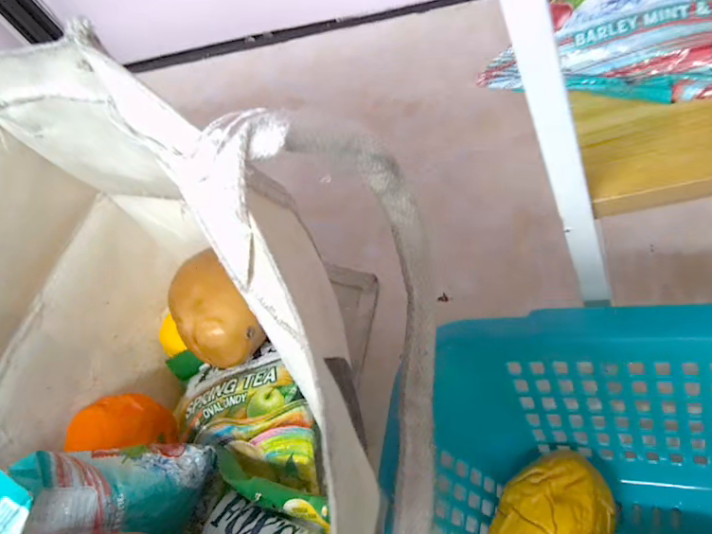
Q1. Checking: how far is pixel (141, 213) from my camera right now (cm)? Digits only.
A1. 39.9

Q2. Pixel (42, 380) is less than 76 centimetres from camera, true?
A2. Yes.

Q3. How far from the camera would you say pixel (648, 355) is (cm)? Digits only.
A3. 27.0

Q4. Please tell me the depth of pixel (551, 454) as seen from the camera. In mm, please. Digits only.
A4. 320

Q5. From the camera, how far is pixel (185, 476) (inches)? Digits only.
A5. 13.5

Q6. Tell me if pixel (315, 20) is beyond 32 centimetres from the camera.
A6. Yes.

